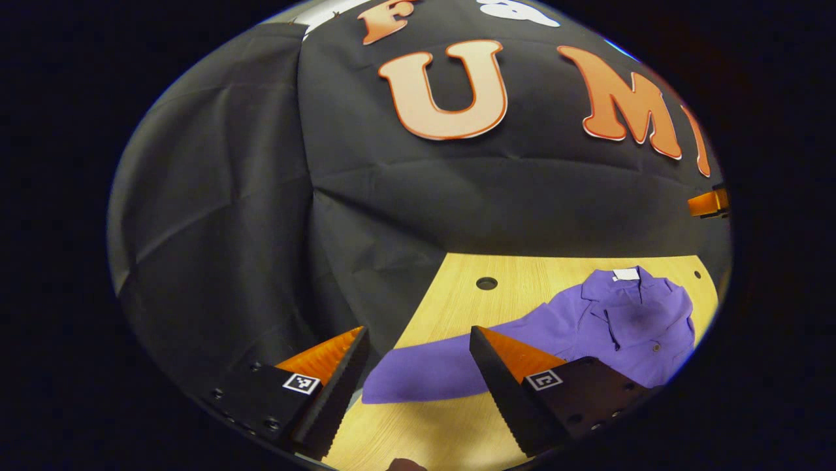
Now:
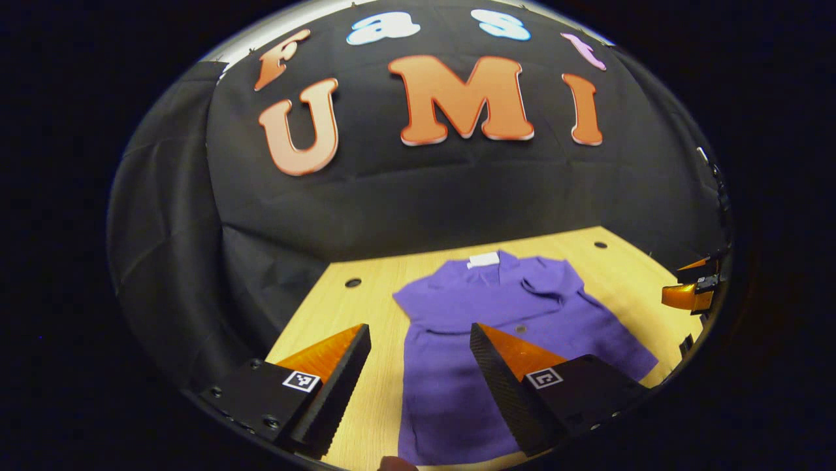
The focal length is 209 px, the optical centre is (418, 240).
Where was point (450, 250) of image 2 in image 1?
[586, 257]
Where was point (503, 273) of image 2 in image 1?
[643, 292]
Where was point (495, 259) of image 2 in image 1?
[635, 275]
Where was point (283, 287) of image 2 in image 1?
[379, 274]
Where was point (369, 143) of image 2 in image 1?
[546, 120]
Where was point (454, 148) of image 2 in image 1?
[627, 151]
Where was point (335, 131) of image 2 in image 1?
[504, 95]
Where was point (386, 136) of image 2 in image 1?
[563, 118]
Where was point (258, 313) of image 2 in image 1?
[341, 302]
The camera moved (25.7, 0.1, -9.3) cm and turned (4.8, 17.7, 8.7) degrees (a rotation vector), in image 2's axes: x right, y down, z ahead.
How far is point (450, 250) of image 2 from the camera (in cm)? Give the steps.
In image 1: (586, 257)
Lens distortion: too large to triangulate
Estimated depth ≈ 71.7 cm
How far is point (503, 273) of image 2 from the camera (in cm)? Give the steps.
In image 1: (643, 292)
Lens distortion: too large to triangulate
Estimated depth ≈ 52.0 cm
